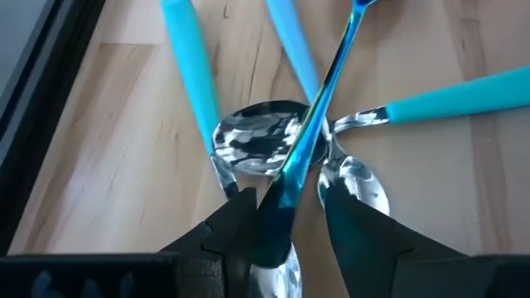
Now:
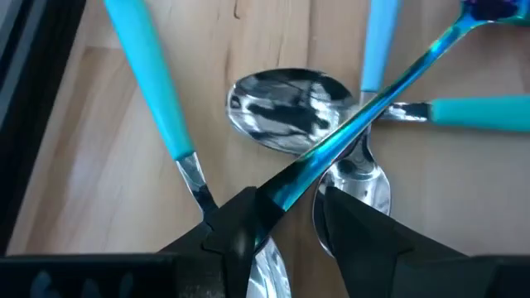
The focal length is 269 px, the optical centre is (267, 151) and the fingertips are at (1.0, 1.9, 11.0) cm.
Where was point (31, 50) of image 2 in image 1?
[55, 47]
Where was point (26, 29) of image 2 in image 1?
[52, 29]
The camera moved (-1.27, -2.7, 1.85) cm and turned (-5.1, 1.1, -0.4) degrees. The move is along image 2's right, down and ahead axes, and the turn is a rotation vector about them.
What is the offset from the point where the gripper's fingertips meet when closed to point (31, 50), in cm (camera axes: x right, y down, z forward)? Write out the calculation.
Match in image 1: (55, 47)
Lens distortion: small
Corrected for the turn = (55, 47) rotated by (5.1, -1.1, 0.4) degrees = (38, 15)
Parallax in y = 15 - 50 = -35 px
Pixels from centre = 15 - 151 = -136 px
Depth = (focal length * move down - pixels from centre * move ahead) / parallax = (269 * (-2.7) - (-136) * 1.85) / (-35) = (-726.3 - (-251.6)) / (-35) = -474.7 / (-35) = 13.6 cm
Right of the camera: about -12.1 cm
Down from the camera: about -5.1 cm
Offset = (right, down, depth) - fingertips = (-12.1, -5.1, 13.6) - (1.0, 1.9, 11.0) = (-13.1, -7.0, 2.6) cm
Is that point where the fingertips would close? no
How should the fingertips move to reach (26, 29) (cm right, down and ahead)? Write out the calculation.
Match in image 1: (52, 29)
Lens distortion: small
Corrected for the turn = (52, 29) rotated by (5.1, -1.1, 0.4) degrees = (34, -5)
Parallax in y = -5 - 29 = -34 px
Pixels from centre = -5 - 151 = -156 px
Depth = (focal length * move down - pixels from centre * move ahead) / parallax = (269 * (-2.7) - (-156) * 1.85) / (-34) = (-726.3 - (-288.6)) / (-34) = -437.7 / (-34) = 12.9 cm
Right of the camera: about -11.7 cm
Down from the camera: about -5.9 cm
Offset = (right, down, depth) - fingertips = (-11.7, -5.9, 12.9) - (1.0, 1.9, 11.0) = (-12.7, -7.8, 1.9) cm
Is that point where the fingertips would close? no
